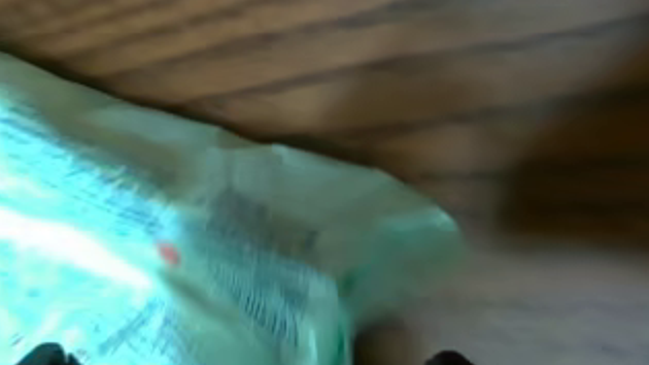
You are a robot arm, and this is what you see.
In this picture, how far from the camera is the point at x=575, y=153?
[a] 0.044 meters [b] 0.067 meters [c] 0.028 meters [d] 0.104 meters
[d] 0.104 meters

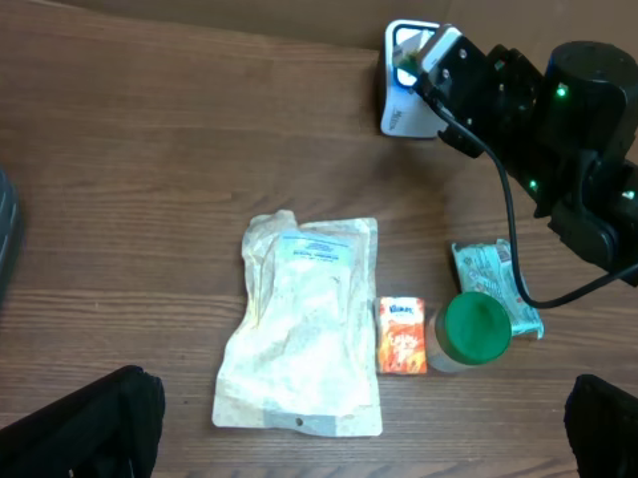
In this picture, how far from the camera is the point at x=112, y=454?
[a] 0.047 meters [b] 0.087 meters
[b] 0.087 meters

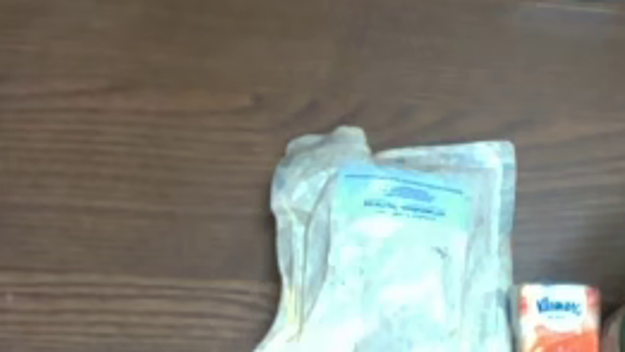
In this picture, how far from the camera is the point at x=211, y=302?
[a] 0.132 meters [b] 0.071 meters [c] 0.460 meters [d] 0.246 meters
[c] 0.460 meters

